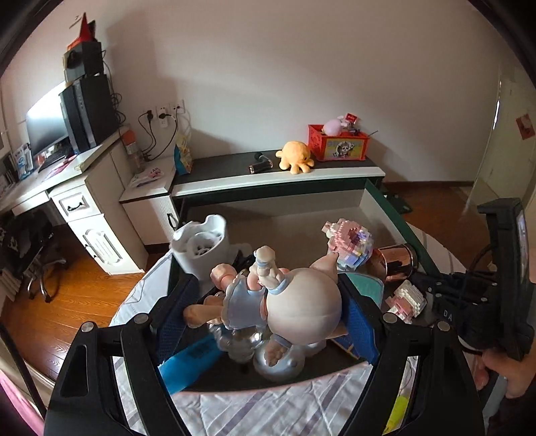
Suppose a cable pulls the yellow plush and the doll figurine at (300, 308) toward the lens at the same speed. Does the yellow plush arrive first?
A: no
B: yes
A
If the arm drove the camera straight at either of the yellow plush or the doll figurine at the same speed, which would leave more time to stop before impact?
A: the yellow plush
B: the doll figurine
A
